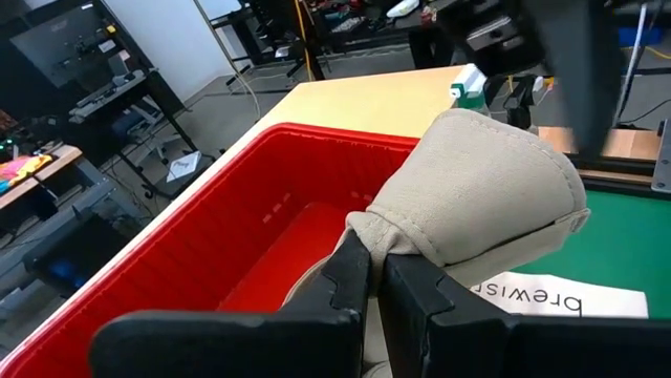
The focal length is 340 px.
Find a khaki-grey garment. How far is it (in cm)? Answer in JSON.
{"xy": [477, 194], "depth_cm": 9.5}
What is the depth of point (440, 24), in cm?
18.3
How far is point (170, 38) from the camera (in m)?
4.41
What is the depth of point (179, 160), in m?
3.27
